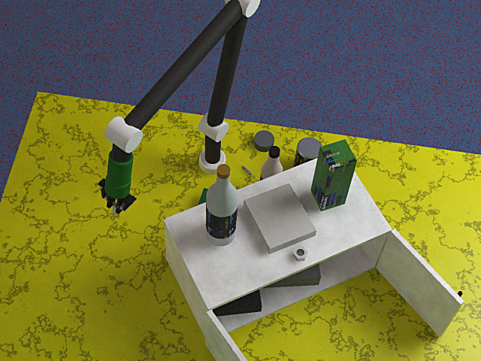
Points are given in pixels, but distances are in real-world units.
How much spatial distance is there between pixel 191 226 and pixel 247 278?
0.668 feet

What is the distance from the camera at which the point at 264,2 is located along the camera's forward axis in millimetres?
4046

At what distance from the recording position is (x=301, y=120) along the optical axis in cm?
369.7

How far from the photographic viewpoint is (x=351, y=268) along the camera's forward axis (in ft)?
7.86

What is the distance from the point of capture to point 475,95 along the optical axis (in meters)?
3.81

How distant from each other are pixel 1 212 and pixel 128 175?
58.4 cm

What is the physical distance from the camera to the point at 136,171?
2.54 meters

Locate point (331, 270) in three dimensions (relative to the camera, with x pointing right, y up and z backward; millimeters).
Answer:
(252, -248, -2390)

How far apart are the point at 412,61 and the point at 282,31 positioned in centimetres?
60.5

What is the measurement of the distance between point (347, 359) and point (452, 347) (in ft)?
0.94

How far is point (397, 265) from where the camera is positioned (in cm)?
229.3

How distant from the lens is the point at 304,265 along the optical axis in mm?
2163

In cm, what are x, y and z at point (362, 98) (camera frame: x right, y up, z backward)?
(53.2, 35.9, -377.5)

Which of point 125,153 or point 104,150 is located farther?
point 104,150

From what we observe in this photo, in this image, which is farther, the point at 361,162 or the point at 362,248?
the point at 361,162

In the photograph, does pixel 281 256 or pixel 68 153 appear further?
pixel 68 153

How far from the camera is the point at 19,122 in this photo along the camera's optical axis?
3631 millimetres
